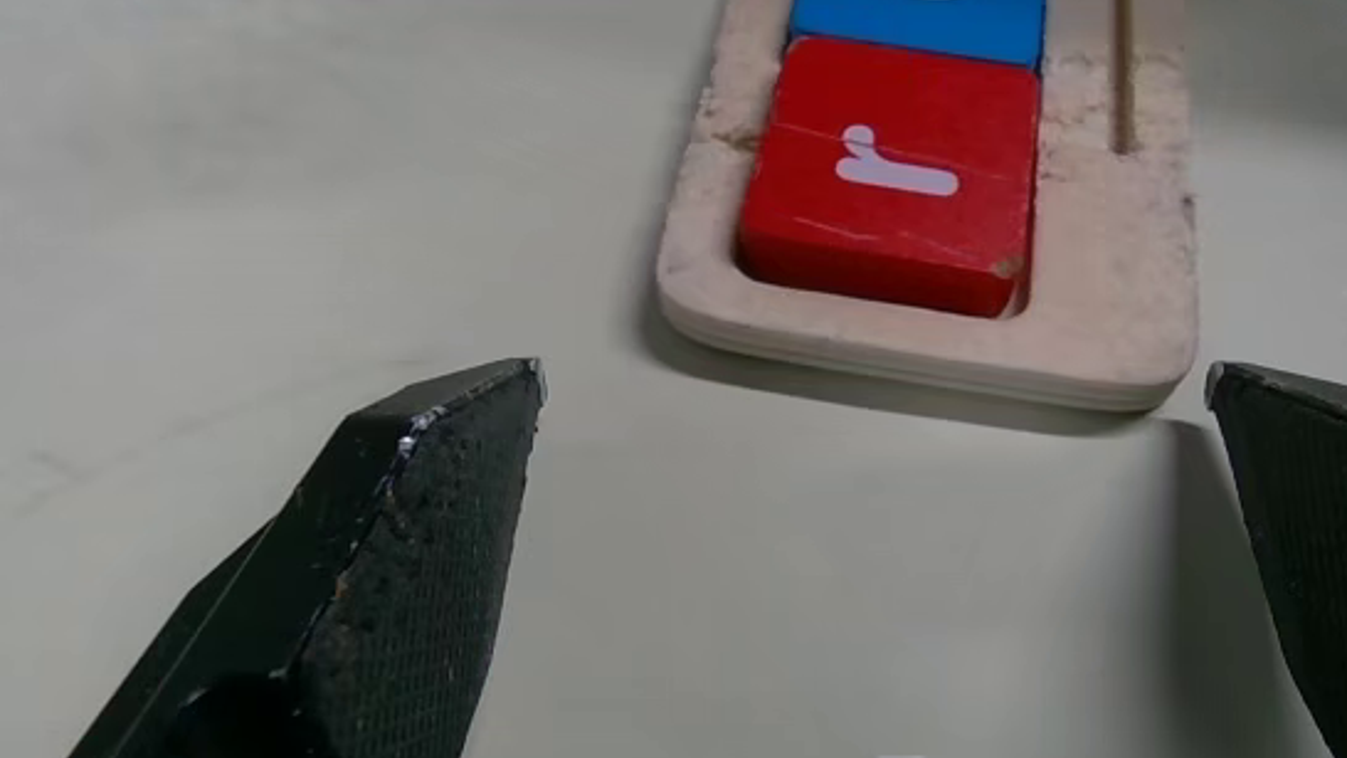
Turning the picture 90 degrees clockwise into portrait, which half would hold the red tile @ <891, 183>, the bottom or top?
bottom
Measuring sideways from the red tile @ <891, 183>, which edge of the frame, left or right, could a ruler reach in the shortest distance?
right
